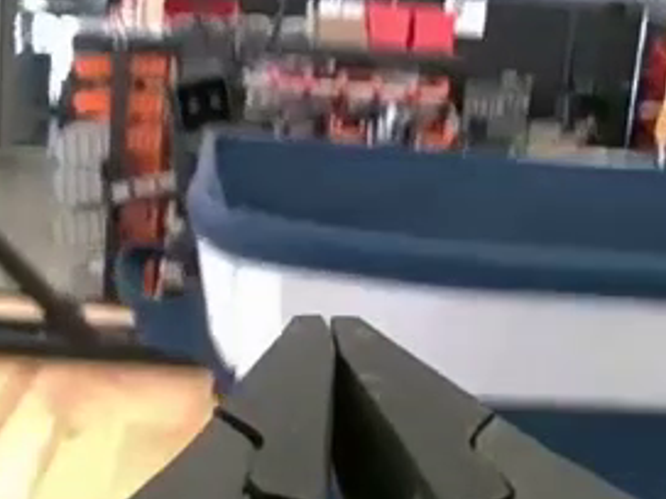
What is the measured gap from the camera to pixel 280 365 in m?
0.088

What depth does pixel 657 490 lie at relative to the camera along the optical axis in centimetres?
20.3

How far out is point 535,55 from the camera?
396.0 centimetres

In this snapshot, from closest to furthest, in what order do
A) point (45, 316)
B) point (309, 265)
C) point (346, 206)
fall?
point (309, 265)
point (346, 206)
point (45, 316)

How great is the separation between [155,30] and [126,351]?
2.070 metres

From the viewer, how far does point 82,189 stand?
2540 millimetres

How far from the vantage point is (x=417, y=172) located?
469 mm

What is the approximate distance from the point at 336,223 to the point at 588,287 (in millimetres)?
274

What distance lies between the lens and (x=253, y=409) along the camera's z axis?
7.6 centimetres

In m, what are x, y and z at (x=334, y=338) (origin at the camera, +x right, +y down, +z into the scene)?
(0.000, 0.011, 0.098)

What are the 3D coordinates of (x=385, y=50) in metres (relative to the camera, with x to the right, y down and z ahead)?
(0.150, -0.588, 2.366)

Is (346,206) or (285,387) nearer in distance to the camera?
(285,387)

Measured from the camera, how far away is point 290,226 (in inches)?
7.13

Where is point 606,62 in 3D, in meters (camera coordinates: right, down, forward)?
(1.312, -0.914, 4.007)

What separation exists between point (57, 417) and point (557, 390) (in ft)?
1.701

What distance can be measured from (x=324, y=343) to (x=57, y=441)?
1.789 ft

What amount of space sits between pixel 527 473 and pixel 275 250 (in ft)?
0.383

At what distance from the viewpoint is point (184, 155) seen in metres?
0.572

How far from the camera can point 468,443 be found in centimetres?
7.2

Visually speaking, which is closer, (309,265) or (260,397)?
(260,397)

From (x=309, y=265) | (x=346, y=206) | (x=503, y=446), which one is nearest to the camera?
(x=503, y=446)

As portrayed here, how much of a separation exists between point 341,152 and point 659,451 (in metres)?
0.282
